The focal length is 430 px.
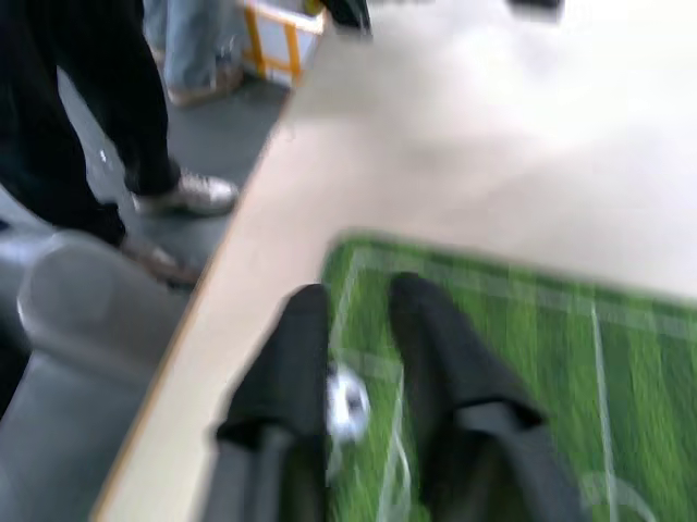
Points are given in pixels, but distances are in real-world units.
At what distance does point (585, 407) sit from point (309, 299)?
0.435ft

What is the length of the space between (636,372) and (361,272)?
11.6cm

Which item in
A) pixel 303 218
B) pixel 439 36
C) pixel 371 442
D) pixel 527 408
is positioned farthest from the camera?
pixel 439 36

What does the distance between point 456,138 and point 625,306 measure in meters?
0.12

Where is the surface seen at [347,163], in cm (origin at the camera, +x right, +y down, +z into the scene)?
(0.3, -5.0, 22.1)

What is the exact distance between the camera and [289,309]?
82 millimetres

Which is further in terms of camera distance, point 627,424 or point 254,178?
point 254,178

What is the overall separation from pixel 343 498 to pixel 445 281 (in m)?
0.09

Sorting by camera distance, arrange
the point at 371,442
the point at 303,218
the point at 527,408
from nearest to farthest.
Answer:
1. the point at 527,408
2. the point at 371,442
3. the point at 303,218

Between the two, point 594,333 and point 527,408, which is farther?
point 594,333

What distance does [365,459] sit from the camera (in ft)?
0.47

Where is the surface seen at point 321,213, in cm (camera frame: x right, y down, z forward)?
(-1.0, -2.2, 20.3)

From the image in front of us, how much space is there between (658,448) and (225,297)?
17.3 centimetres

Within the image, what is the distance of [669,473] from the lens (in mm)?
150

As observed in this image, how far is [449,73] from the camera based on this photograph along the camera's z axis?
0.27 m

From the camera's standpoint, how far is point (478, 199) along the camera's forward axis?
21.3 cm

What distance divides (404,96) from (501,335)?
15.2 cm

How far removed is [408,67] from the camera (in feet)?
0.87

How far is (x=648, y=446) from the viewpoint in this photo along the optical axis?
154 mm

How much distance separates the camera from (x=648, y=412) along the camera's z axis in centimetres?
16.0

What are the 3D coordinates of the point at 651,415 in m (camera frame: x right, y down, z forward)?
(0.116, 0.059, 0.160)

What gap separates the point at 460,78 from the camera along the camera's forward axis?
0.860 feet

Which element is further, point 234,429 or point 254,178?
point 254,178
